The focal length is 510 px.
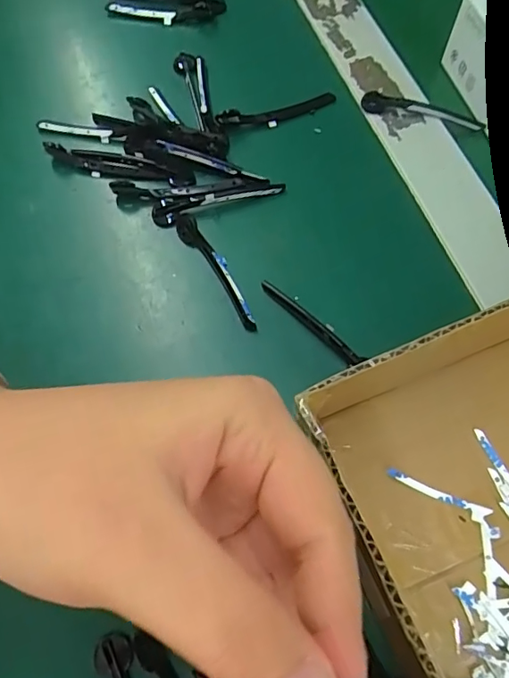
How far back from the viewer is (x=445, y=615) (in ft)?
0.663

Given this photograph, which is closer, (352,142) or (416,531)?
(416,531)

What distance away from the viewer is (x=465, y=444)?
0.737 ft

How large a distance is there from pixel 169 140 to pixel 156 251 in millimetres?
68

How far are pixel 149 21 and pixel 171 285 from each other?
0.663 feet

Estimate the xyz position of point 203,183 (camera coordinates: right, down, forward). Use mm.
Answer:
(-29, -88, 288)

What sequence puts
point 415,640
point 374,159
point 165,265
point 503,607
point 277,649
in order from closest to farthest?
point 277,649 < point 415,640 < point 503,607 < point 165,265 < point 374,159

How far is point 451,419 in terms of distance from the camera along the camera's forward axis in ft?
0.749

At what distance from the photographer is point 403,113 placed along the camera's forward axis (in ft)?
1.003

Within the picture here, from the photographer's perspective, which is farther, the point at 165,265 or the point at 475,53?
the point at 475,53

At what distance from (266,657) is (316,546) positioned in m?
0.028

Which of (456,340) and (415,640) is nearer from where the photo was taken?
(415,640)

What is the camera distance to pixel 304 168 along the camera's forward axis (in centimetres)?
29.4

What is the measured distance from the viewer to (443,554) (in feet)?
0.687

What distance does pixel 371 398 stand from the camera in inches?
9.20

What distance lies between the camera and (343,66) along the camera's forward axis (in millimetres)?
323

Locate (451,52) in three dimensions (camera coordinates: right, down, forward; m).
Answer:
(0.122, -0.177, 0.316)

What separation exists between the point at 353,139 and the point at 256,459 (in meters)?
0.236

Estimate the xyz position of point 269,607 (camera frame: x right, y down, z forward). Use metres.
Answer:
(0.003, 0.055, 0.105)

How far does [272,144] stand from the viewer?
301 mm

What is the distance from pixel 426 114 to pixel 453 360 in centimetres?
16.0

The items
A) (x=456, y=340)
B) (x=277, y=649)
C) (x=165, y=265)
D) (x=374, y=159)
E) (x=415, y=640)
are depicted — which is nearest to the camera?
(x=277, y=649)

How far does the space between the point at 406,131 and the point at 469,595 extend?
0.246 metres
